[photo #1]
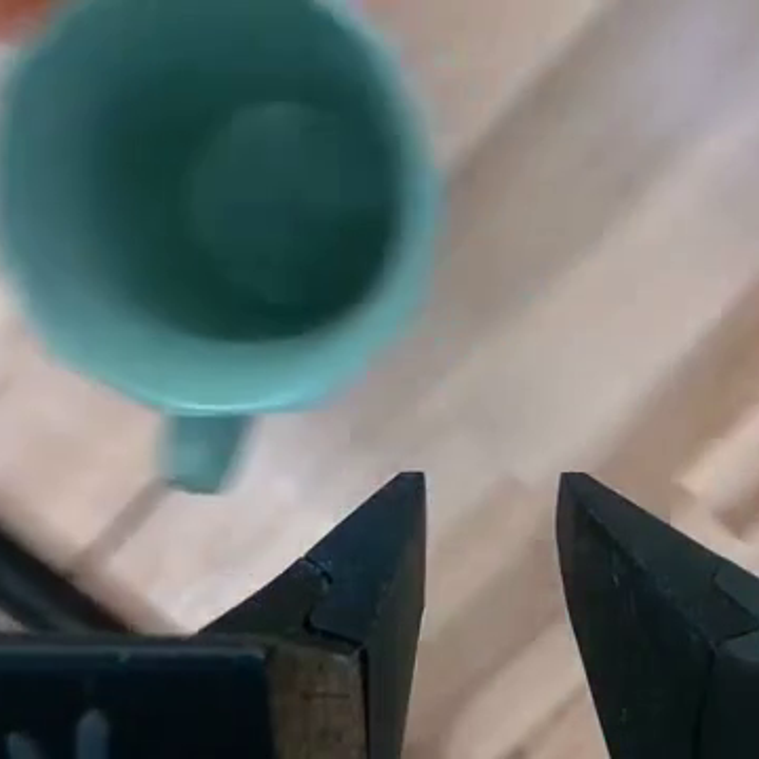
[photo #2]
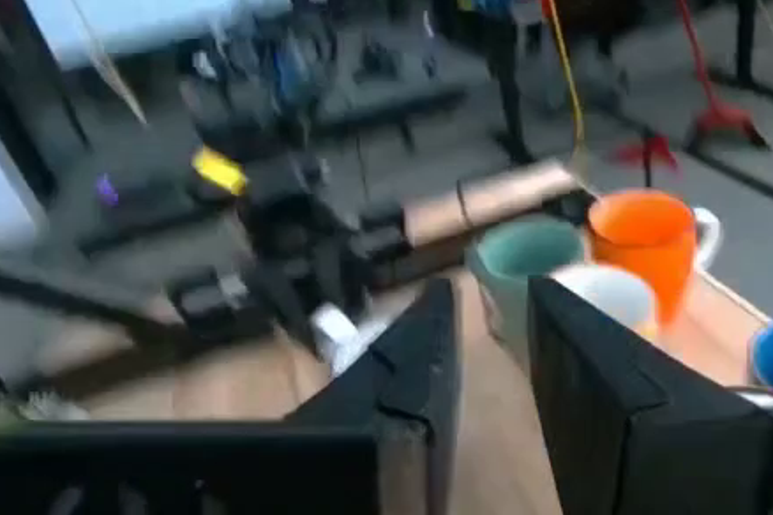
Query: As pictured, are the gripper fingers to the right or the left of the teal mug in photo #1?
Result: right
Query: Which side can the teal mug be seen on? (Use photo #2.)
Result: right
